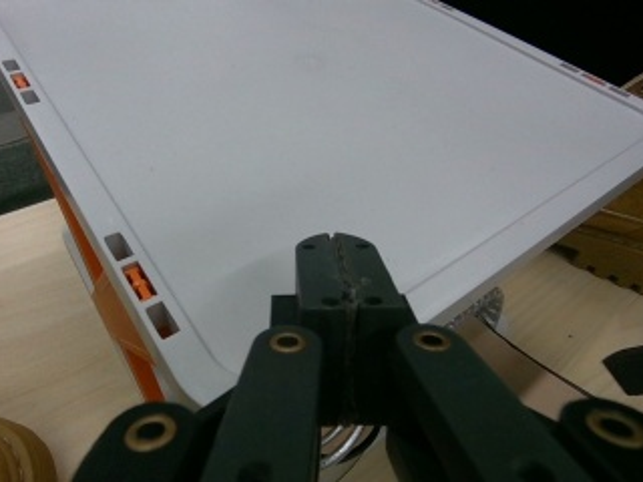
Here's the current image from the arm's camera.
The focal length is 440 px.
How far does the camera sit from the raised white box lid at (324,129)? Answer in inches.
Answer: Its depth is about 6.7 inches.
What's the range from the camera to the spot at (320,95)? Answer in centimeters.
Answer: The depth is 18.7 centimeters.
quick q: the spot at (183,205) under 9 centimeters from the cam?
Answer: Nope.
